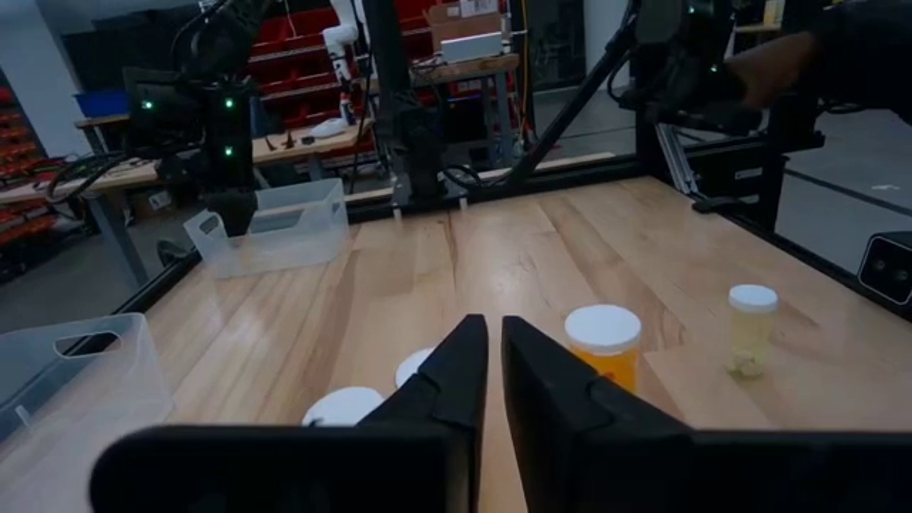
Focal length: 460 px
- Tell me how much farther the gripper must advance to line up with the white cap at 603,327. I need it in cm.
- 16.0 cm
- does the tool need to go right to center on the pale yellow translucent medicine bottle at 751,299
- yes
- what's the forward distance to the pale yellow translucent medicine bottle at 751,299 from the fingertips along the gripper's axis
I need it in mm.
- 175 mm
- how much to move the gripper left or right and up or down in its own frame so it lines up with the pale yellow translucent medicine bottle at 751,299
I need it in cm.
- right by 17.9 cm and down by 7.0 cm
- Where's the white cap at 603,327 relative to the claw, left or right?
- right
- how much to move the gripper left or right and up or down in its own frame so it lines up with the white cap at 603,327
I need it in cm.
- right by 7.9 cm and down by 8.1 cm
